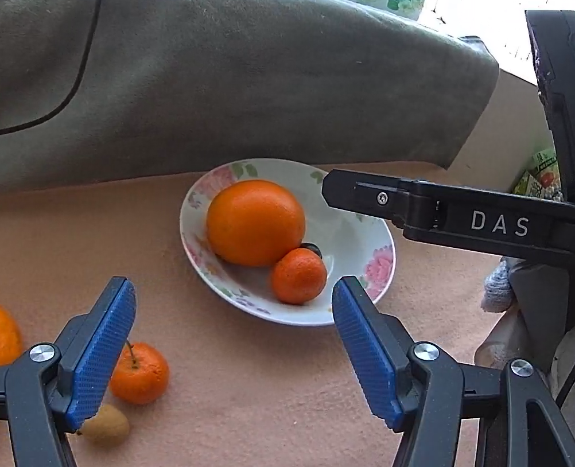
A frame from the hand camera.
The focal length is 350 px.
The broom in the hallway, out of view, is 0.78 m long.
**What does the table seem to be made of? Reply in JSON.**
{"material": "wood"}

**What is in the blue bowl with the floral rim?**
The bowl is white rather than blue, and it holds a large and a small orange fruit.

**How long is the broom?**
The broom is 0.78 m long.

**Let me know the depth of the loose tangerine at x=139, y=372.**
Looks like 17.0 centimetres.

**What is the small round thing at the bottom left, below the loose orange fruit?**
a yellowish-brown round fruit

